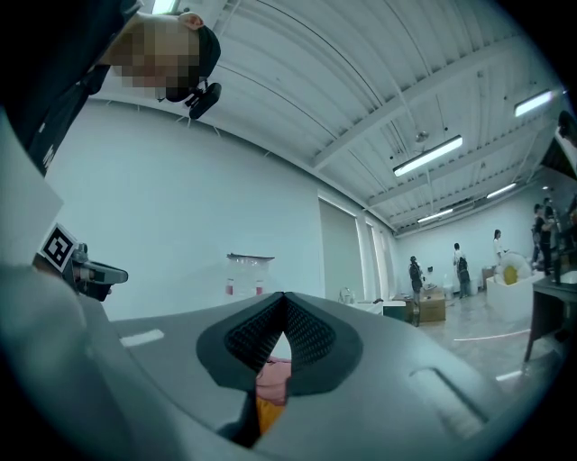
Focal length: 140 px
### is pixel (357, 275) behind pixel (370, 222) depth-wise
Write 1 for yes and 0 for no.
0

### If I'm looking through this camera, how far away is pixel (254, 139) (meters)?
roughly 1.43 m

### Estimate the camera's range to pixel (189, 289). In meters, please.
roughly 0.81 m

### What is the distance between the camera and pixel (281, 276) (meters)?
roughly 1.28 m

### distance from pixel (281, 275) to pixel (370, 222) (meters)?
roughly 3.07 m

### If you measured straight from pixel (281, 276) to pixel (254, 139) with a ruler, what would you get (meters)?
roughly 1.59 m

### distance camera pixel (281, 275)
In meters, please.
roughly 1.28 m

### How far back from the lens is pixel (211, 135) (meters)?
roughly 1.29 m

